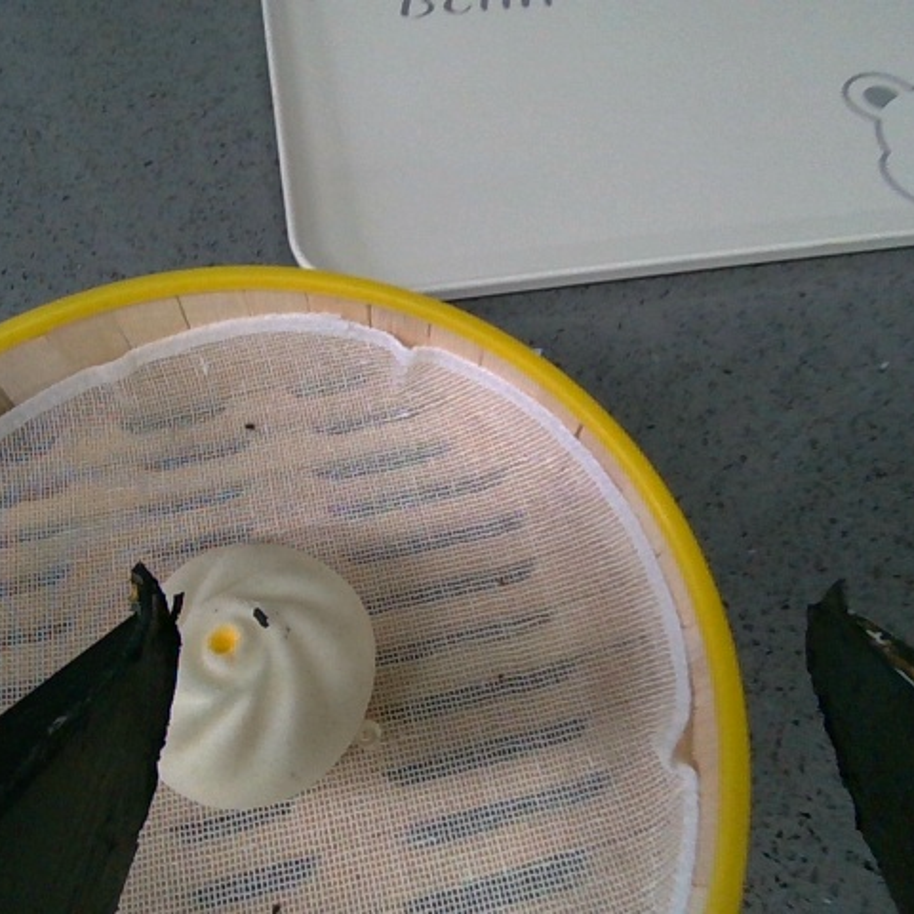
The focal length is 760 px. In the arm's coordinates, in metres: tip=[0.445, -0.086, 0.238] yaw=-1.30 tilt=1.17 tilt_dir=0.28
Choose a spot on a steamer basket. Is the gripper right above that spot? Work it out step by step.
Steamer basket: pixel (646, 499)
Spot straight below the gripper: (450, 799)
Gap right in the image ≈ 0.043 m
Gap up in the image ≈ 0.055 m
Image right, in the arm's axes = (cos(yaw), sin(yaw)) = (cos(-1.30), sin(-1.30)) = (0.267, -0.964)
Image up, in the arm's axes = (-sin(yaw), cos(yaw)) = (0.964, 0.267)
Move = gap right × image right + gap up × image up = 0.043 × (0.267, -0.964) + 0.055 × (0.964, 0.267) = (0.065, -0.027) m
New position = tip + move = (0.445, -0.086) + (0.065, -0.027) = (0.510, -0.113) m
Length of the move = √(0.065² + (-0.027)²) = 0.070 m
Lined up (within 0.02 m)? 0.070 ≥ 0.02, so no
